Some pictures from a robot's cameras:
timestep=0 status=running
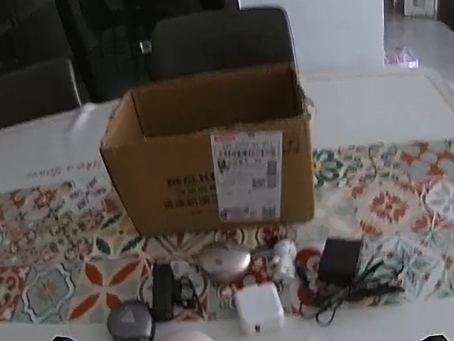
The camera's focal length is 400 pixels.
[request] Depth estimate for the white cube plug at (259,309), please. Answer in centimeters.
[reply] ~39.4 cm
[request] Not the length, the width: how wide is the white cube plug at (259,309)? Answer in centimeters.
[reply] ~4.6 cm
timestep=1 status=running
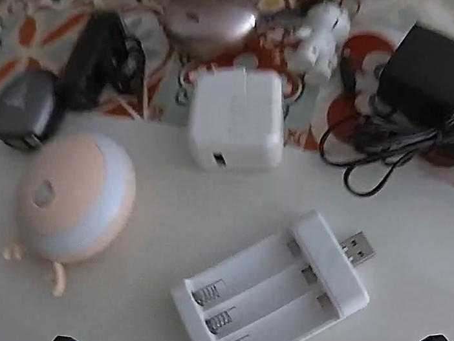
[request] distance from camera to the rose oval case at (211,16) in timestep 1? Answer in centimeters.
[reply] ~20.4 cm
